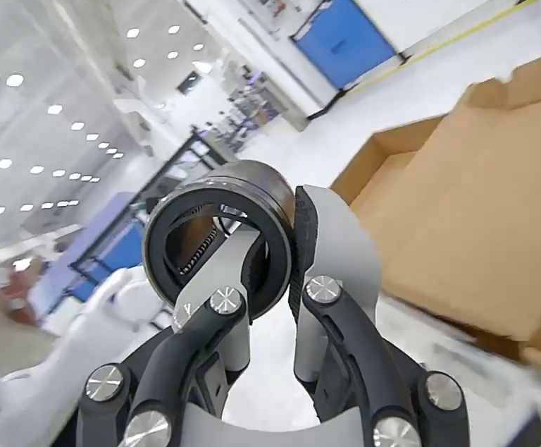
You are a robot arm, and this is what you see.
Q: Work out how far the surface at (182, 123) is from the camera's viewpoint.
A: 5.53 meters
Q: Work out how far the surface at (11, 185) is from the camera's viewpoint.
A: 5.43 meters
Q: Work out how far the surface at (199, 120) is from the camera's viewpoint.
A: 5.56 meters
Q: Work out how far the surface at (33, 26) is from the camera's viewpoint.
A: 4.20 meters
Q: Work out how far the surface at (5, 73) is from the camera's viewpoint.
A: 4.27 meters
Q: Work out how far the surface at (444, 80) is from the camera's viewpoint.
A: 2.50 meters
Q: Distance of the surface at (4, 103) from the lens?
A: 4.54 meters
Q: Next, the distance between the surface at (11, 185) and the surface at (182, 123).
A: 2.77 meters
